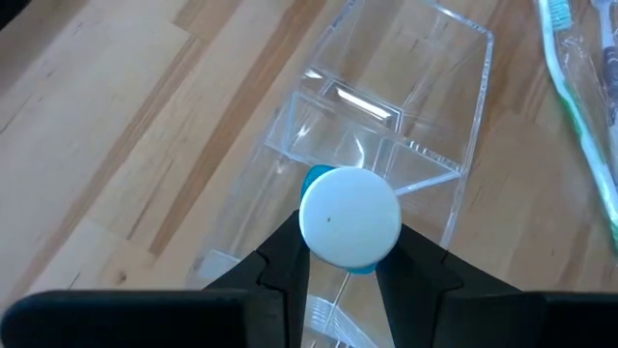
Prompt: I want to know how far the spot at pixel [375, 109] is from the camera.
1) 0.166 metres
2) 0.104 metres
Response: 1

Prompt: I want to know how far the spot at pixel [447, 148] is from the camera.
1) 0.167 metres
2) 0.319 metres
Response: 1

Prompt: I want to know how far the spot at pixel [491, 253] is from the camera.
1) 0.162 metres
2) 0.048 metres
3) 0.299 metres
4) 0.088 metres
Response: 1

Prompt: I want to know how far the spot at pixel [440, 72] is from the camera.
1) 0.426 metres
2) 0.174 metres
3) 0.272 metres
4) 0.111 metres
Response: 2

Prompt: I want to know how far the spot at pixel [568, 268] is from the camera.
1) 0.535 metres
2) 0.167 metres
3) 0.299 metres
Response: 2

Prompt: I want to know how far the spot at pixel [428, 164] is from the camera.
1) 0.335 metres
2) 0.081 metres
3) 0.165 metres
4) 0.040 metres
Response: 3

